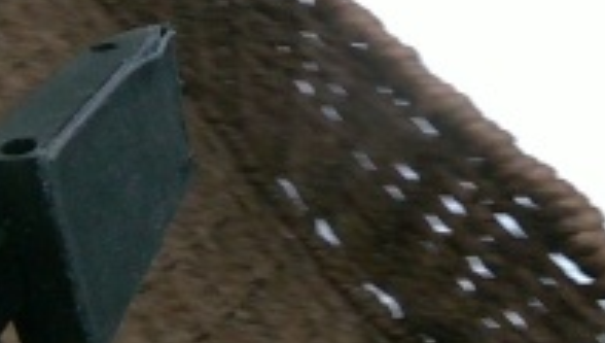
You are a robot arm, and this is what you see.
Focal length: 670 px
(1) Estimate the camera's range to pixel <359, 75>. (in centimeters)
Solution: 15.5 centimeters.
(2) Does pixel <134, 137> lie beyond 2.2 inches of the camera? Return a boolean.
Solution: True
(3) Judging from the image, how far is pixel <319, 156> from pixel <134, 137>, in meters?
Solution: 0.110 meters.
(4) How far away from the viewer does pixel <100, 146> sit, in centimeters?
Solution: 8.5 centimeters.
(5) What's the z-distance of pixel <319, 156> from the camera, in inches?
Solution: 7.9 inches.
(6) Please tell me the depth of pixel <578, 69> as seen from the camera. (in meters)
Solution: 0.297 meters.
